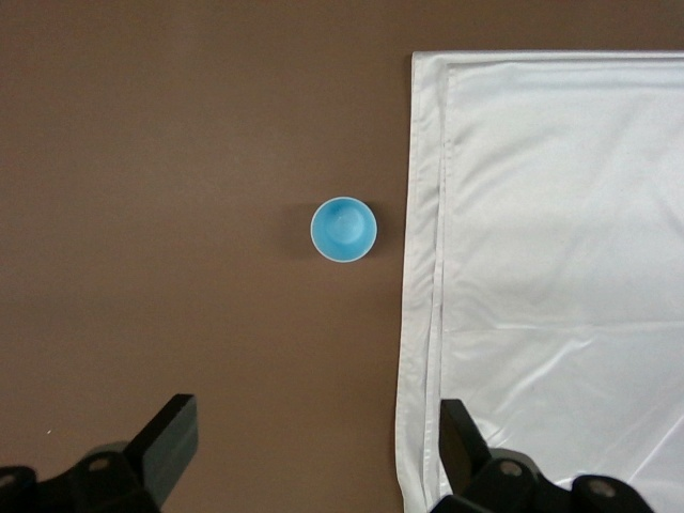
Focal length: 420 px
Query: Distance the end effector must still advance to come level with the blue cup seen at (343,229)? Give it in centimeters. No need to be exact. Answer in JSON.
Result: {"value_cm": 41}
